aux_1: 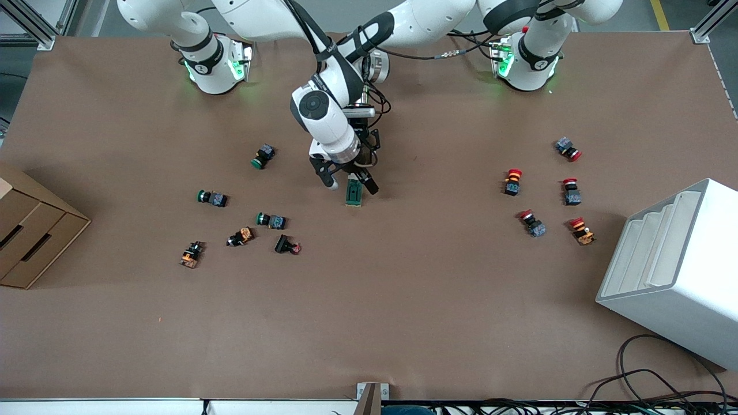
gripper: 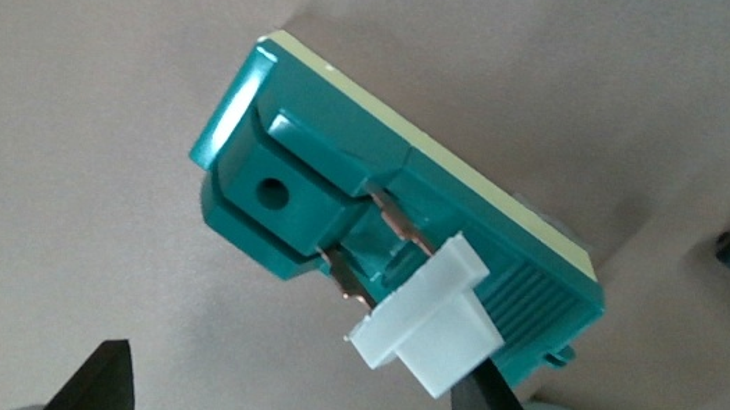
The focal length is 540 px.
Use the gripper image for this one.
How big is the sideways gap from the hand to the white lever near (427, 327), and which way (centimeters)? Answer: 3.5 cm right
